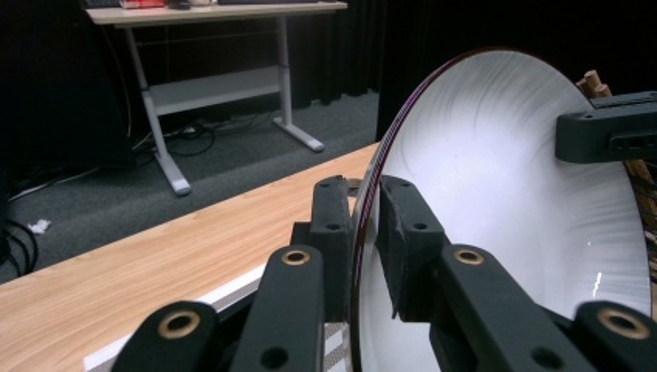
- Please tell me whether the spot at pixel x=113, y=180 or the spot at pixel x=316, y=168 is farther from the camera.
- the spot at pixel x=113, y=180
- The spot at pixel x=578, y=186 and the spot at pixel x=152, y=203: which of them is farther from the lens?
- the spot at pixel x=152, y=203
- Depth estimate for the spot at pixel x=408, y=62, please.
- approx. 1.46 m
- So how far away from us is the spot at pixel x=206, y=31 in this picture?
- approx. 1.74 m
